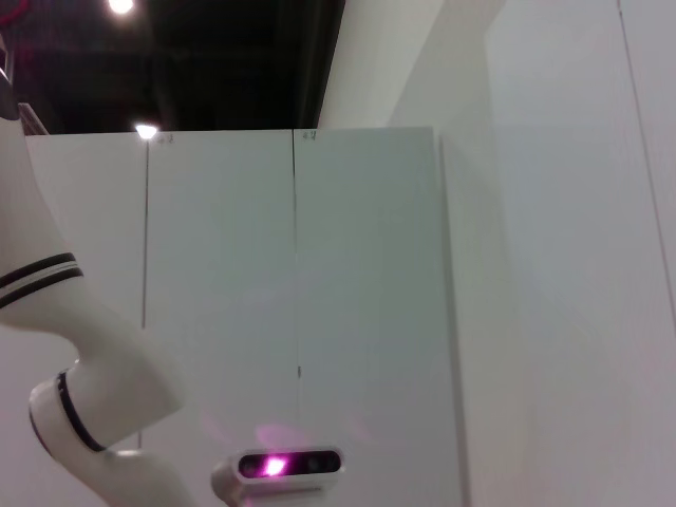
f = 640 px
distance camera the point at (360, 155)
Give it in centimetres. approximately 140.9 cm
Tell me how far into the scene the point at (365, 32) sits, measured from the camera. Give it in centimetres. approximately 200.4 cm
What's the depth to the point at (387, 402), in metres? approximately 1.321 m
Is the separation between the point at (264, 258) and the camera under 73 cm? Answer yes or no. no
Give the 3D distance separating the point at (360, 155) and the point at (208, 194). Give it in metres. approximately 0.341 m
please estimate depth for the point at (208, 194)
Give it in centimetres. approximately 136.6 cm
